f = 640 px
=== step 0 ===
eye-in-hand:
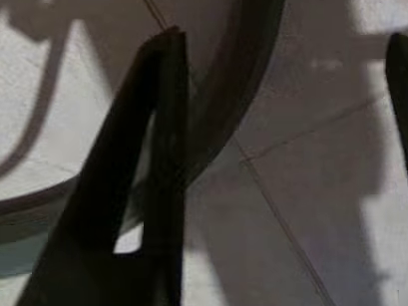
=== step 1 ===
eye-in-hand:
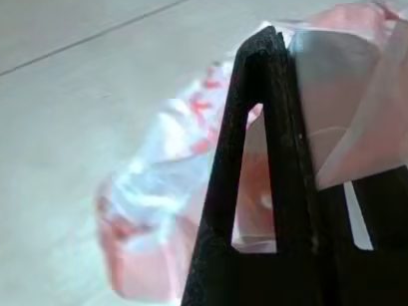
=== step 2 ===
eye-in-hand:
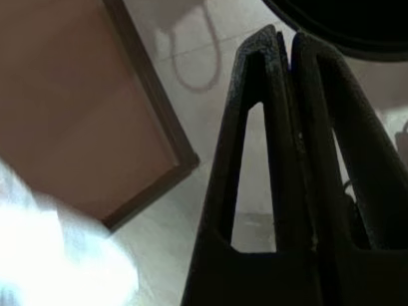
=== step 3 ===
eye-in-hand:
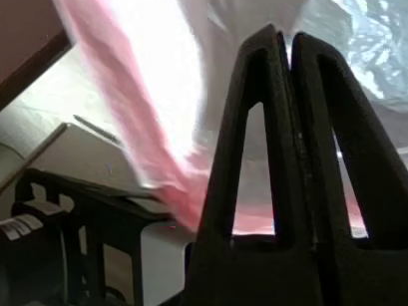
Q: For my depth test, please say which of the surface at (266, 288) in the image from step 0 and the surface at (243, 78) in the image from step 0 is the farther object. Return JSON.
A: {"estimate": "surface at (266, 288) in the image from step 0"}
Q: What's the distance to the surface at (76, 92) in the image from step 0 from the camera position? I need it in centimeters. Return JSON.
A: {"estimate_cm": 25.7}
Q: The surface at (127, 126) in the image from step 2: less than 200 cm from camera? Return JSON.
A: {"estimate": true}
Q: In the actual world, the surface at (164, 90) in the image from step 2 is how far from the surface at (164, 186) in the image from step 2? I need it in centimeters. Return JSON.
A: {"estimate_cm": 15.8}
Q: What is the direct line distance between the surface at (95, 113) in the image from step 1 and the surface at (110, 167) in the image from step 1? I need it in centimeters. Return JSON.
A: {"estimate_cm": 6.6}
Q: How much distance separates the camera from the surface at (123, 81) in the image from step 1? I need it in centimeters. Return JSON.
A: {"estimate_cm": 77.2}
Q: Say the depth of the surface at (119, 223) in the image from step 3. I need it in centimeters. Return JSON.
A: {"estimate_cm": 62.8}
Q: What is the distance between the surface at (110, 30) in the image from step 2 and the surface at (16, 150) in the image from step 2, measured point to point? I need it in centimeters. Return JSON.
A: {"estimate_cm": 25.2}
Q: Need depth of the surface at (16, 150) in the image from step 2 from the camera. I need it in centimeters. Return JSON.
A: {"estimate_cm": 91.3}
